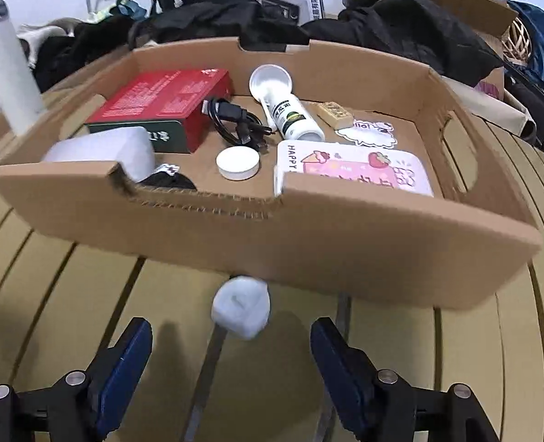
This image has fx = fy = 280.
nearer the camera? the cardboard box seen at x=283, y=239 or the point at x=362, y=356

the point at x=362, y=356

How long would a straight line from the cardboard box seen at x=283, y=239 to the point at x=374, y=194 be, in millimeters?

around 41 millimeters

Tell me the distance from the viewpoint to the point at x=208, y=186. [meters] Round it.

around 0.19 meters

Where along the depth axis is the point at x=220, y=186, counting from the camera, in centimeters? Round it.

around 19 centimeters

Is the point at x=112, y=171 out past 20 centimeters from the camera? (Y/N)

N

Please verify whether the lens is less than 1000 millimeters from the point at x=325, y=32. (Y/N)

Y

